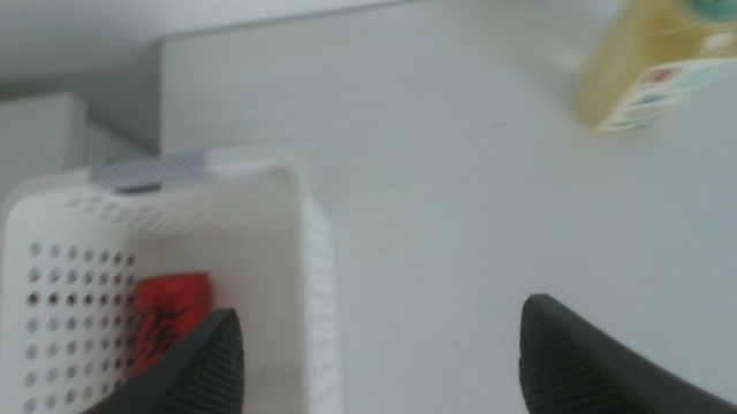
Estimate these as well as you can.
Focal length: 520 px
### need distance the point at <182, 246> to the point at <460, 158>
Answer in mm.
About 240 mm.

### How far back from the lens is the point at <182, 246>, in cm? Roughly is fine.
Roughly 43 cm.

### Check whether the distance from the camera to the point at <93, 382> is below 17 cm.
nope

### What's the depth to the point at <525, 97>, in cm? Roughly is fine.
Depth: 43 cm.

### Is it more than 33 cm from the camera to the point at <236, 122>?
yep

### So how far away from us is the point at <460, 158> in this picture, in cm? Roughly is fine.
I'd estimate 43 cm.

